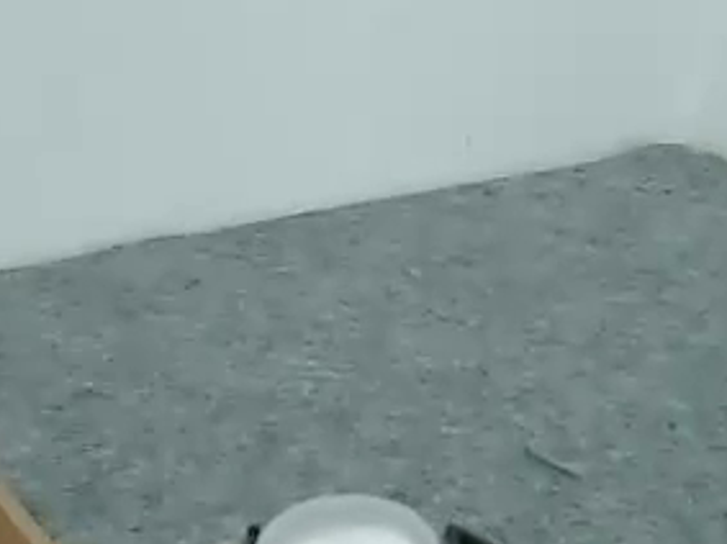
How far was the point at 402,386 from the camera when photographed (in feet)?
1.74

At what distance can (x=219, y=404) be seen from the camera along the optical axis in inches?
19.94

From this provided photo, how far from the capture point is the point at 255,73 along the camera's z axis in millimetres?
612

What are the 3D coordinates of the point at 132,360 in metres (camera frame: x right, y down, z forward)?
(-0.104, 0.040, 0.524)

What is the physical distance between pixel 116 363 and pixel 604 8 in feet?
1.24

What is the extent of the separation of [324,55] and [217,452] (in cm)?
24.4

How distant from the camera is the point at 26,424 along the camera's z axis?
0.48 m

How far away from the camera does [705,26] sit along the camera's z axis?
765 millimetres

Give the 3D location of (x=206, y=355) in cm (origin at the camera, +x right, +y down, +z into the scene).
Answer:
(-7.2, 3.8, 53.2)

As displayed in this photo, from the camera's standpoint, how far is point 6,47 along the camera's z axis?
21.29 inches

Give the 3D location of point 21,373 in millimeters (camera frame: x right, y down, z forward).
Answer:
(-148, 44, 506)

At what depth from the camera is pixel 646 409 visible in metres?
0.54

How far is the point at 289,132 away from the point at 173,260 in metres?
0.10

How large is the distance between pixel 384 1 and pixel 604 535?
312mm

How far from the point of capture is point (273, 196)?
2.162 feet

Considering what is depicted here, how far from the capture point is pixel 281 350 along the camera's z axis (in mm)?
542

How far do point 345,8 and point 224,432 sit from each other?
24.7 centimetres

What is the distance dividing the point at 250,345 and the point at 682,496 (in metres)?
0.21
